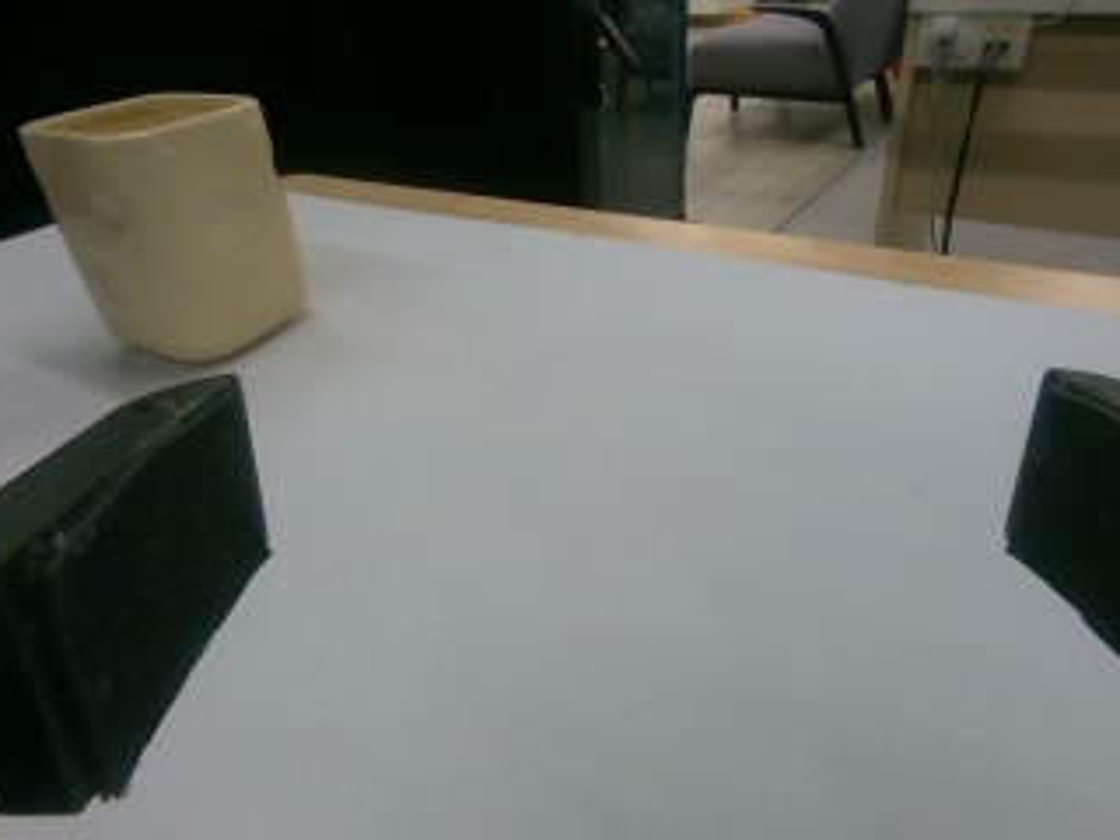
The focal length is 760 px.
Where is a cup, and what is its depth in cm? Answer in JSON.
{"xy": [152, 166], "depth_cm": 31.8}
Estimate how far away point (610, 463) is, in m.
0.29
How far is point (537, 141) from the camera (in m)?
1.56
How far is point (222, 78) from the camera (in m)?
1.09
